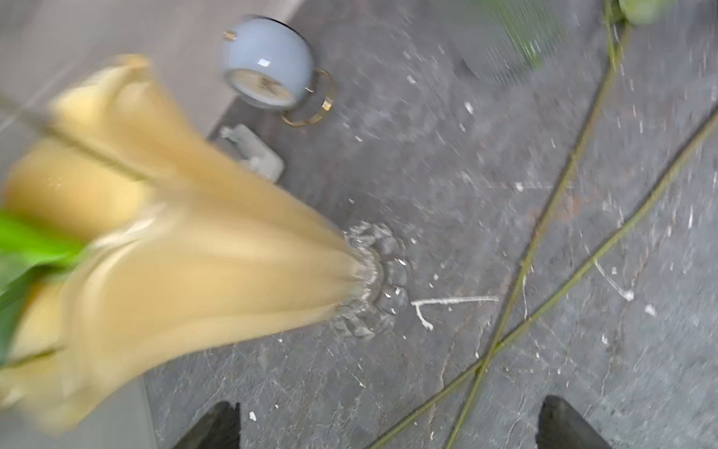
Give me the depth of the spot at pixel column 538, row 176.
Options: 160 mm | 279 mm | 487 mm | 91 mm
279 mm
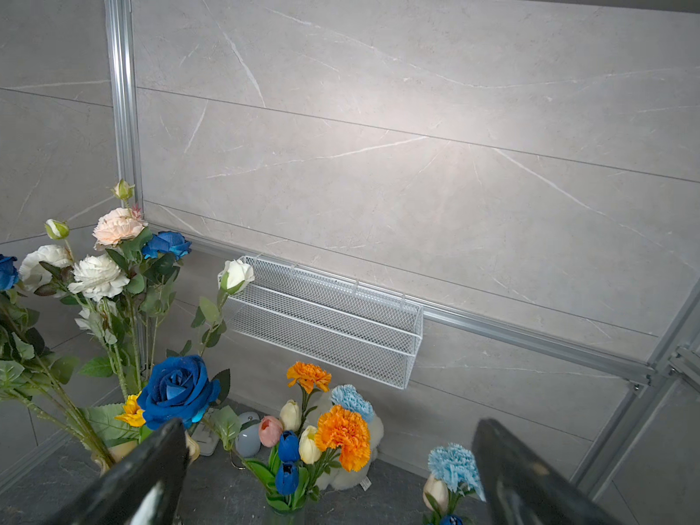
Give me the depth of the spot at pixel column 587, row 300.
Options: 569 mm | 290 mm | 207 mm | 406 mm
569 mm
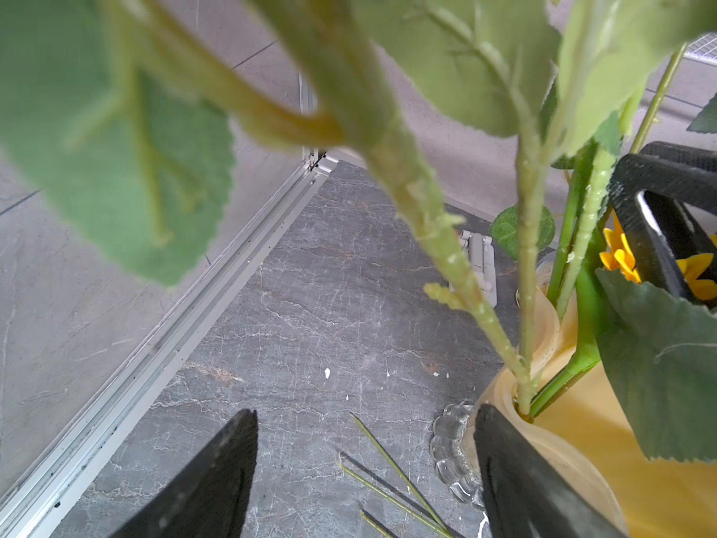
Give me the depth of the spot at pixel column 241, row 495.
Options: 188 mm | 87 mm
87 mm
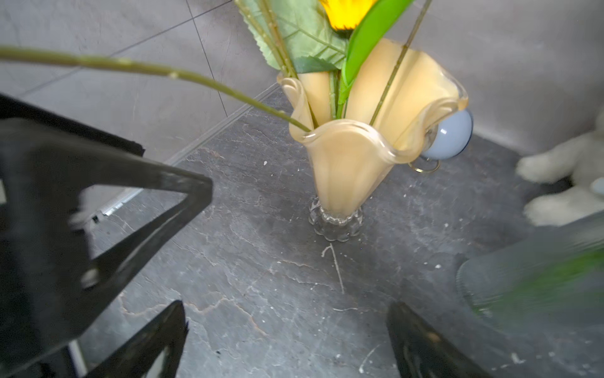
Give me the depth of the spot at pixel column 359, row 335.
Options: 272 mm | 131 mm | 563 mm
272 mm
